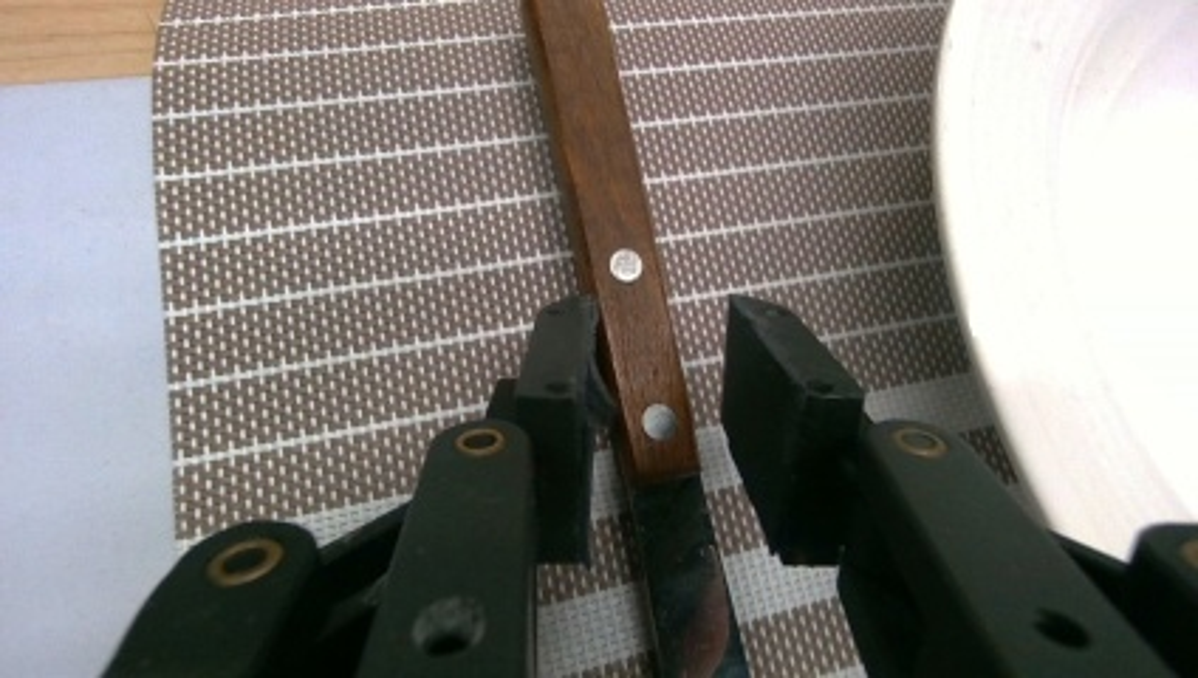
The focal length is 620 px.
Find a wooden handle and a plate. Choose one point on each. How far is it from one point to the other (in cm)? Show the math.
Wooden handle: at (606, 201), depth ≈ 10.4 cm
Plate: at (1066, 86), depth ≈ 11.5 cm
Gap across the image ≈ 9.1 cm
Depth gap = 11.5 - 10.4 = 1.1 cm
Straight-line distance = √(gap across the image² + depth gap²) = √(9.1² + 1.1²) = 9.2 cm
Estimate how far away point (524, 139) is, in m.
0.12
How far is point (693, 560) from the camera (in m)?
0.09
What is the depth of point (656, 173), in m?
0.13
